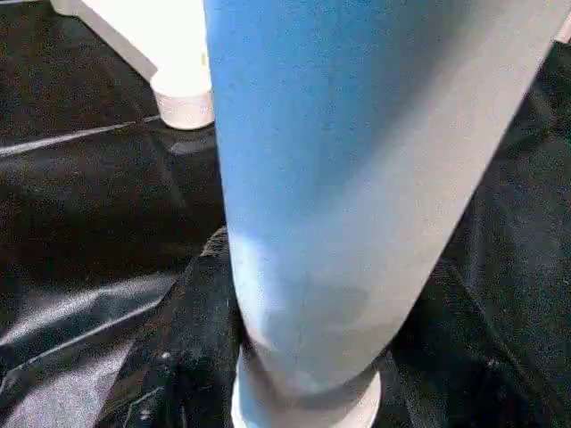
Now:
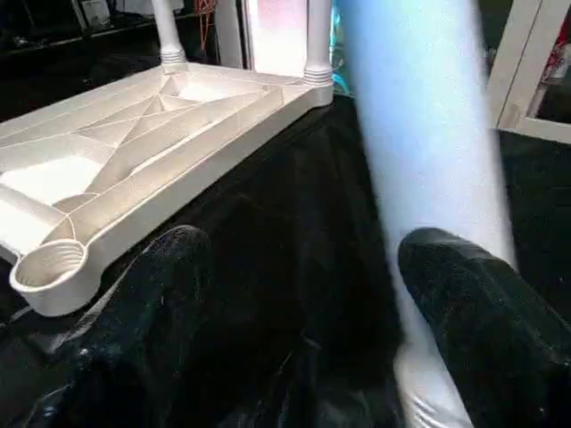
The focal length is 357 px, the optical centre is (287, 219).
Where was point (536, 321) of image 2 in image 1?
on the gripper
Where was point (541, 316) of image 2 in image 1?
on the gripper
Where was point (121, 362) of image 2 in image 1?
on the gripper
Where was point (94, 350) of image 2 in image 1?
on the gripper
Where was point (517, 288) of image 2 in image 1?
on the gripper
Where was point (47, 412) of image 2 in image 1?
on the gripper
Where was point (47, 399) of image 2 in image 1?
on the gripper
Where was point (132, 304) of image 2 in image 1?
on the gripper
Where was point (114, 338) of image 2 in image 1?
on the gripper
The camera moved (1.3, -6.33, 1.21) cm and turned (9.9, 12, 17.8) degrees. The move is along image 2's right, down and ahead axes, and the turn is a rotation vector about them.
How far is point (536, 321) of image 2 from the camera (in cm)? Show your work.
In image 1: it moves with the camera, so can't triangulate
Depth by eye ≈ 6.4 cm
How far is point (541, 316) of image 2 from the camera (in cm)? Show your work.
In image 1: it moves with the camera, so can't triangulate
Depth by eye ≈ 6.5 cm
